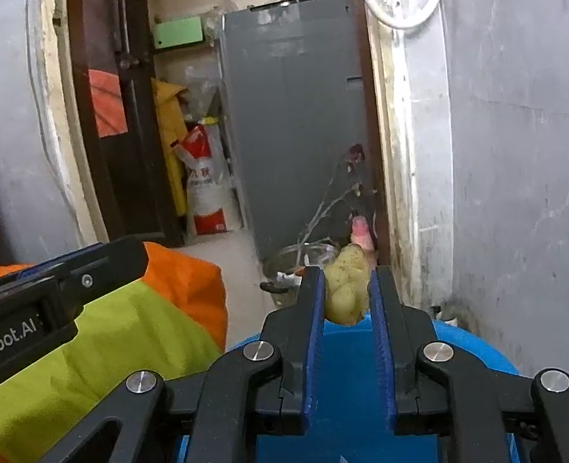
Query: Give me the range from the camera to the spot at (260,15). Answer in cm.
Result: 97.6 cm
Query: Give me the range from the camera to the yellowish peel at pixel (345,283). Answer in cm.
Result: 12.2 cm
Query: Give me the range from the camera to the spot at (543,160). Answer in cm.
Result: 48.4 cm
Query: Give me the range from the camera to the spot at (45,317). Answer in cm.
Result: 9.1 cm
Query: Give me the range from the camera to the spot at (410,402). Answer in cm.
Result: 6.7 cm
